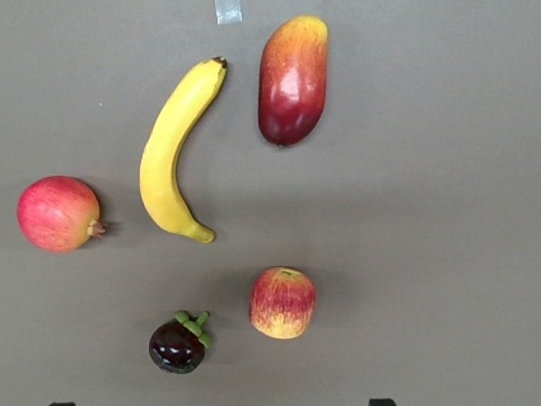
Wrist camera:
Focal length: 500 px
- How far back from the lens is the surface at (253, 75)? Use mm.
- Around 504 millimeters
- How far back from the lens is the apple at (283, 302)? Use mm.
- Around 492 millimeters
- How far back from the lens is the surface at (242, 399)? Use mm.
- Around 586 millimeters
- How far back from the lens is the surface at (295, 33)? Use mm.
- Around 452 millimeters
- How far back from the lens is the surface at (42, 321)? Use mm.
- Around 566 millimeters
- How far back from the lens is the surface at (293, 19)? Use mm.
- Around 462 millimeters
